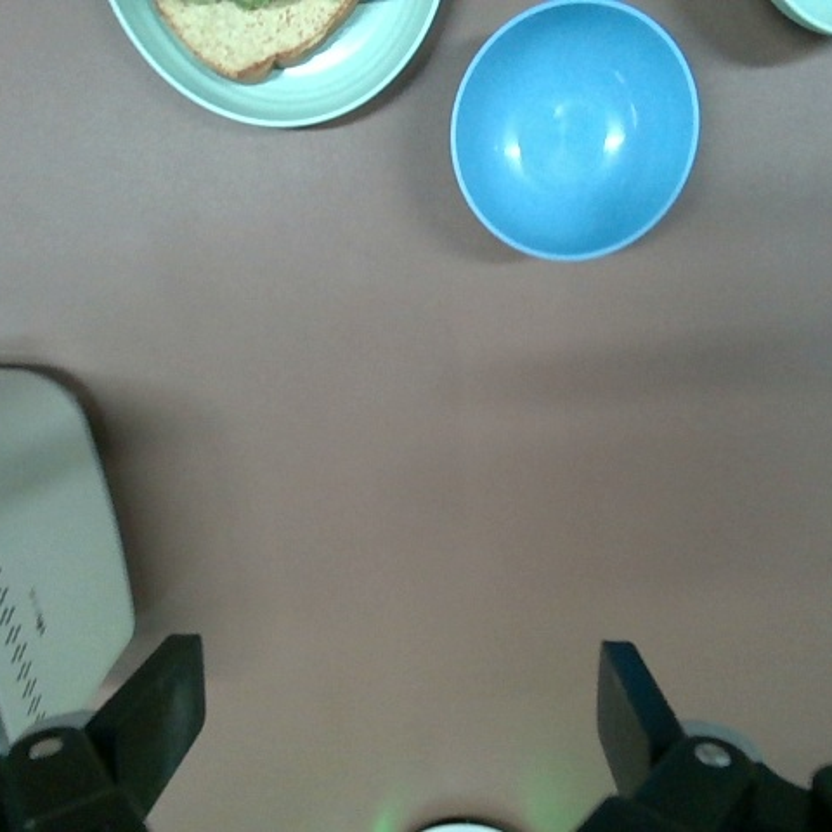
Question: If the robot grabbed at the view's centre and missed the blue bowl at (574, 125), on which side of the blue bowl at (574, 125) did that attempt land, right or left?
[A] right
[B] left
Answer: B

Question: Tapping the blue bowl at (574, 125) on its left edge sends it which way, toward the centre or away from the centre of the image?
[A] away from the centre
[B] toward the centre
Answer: A

